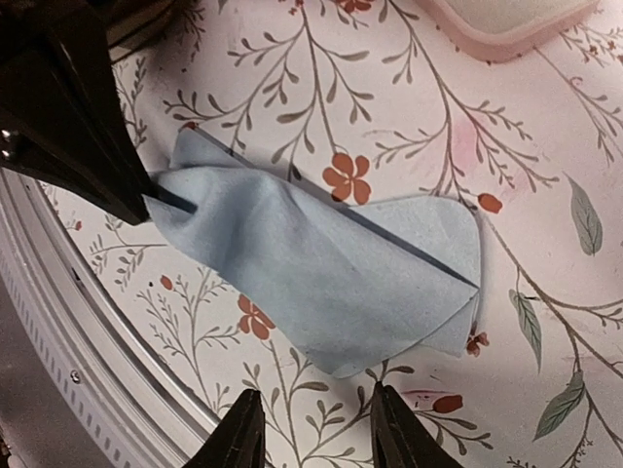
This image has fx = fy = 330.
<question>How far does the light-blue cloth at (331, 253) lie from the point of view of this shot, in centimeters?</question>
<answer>10.8 centimeters</answer>
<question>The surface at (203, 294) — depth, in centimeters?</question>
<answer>13.5 centimeters</answer>
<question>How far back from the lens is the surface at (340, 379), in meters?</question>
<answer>0.114 meters</answer>
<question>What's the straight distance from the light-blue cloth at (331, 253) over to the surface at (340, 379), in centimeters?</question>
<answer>4.8 centimeters</answer>
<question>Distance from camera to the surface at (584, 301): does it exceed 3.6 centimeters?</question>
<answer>Yes</answer>
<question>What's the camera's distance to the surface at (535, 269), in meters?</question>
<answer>0.090 meters</answer>
